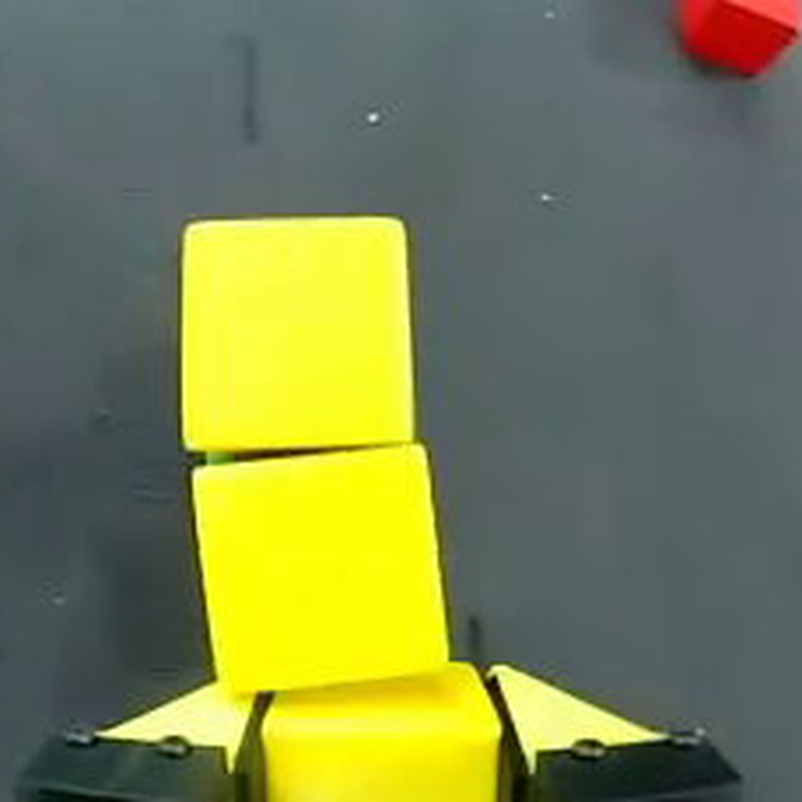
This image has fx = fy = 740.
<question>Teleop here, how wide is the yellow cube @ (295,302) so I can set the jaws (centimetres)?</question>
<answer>Approx. 2.9 cm.</answer>
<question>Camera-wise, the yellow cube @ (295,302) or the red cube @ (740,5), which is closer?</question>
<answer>The yellow cube.</answer>
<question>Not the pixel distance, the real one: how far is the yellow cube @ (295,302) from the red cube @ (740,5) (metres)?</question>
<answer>Approx. 0.176 m.</answer>
